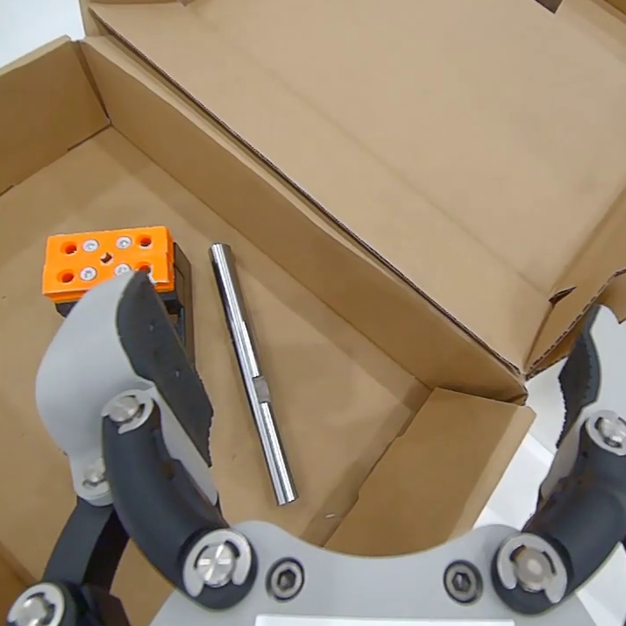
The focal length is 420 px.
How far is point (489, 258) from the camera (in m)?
0.235
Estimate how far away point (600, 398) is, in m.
0.088
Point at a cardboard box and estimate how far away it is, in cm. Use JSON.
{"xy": [427, 164], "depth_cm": 25.5}
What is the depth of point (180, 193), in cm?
27.5
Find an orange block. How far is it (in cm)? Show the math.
Position in the image: (76, 260)
Edge pixels: (43, 270), (173, 258)
Span in the image = √((173 − 43)² + (270 − 258)²) = 131 px
Actual span ≈ 6.0 cm
Distance from the camera = focal length × actual span / span in the image = 420 × 6.0 / 131 = 19.2 cm
